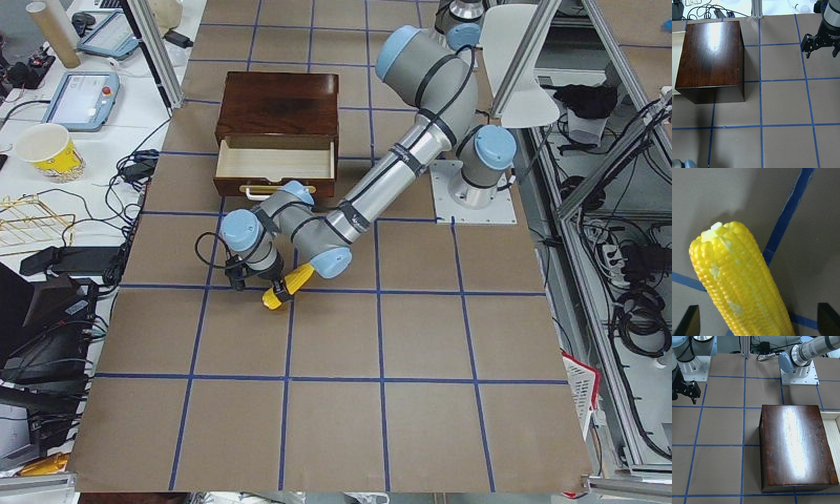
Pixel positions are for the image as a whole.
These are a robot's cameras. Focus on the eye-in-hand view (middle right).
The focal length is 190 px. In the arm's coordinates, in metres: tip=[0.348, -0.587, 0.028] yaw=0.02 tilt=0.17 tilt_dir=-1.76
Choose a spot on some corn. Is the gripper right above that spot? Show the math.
Corn: pixel (740, 284)
Going straight down, the gripper lands at: (756, 308)
Offset right in the image ≈ -0.012 m
Offset up in the image ≈ 0.032 m
Image right, in the arm's axes = (cos(yaw), sin(yaw)) = (cos(0.02), sin(0.02)) = (1.000, 0.020)
Image up, in the arm's axes = (-sin(yaw), cos(yaw)) = (-0.020, 1.000)
Move = offset right * image right + offset up * image up = -0.012 * (1.000, 0.020) + 0.032 * (-0.020, 1.000) = (-0.013, 0.032) m
Goal = tip + move = (0.348, -0.587) + (-0.013, 0.032) = (0.335, -0.555) m
Distance to move = sqrt((-0.013)^2 + 0.032^2) = 0.035 m
Lined up (within 0.02 m)? 0.035 >= 0.02, so no
